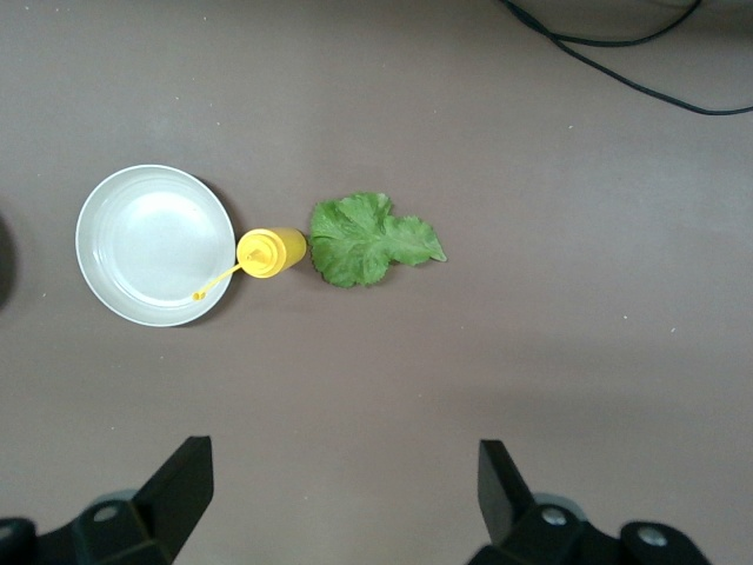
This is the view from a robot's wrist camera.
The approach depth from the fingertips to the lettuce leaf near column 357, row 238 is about 41.1 centimeters.
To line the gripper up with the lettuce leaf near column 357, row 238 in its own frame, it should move 1.3 centimeters left and 7.0 centimeters up.
